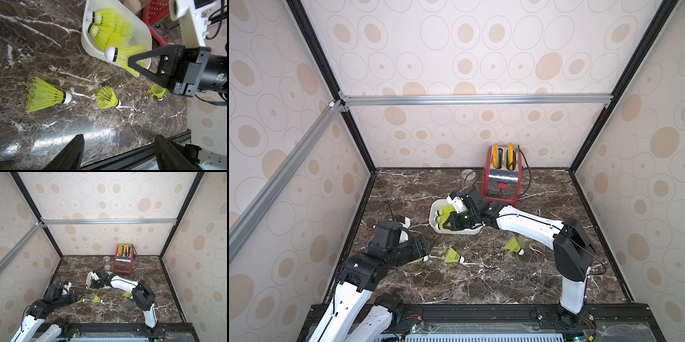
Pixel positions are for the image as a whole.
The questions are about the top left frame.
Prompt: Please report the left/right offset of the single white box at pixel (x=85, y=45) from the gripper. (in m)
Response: 0.083 m to the left

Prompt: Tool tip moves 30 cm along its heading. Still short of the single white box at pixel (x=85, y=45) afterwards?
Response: no

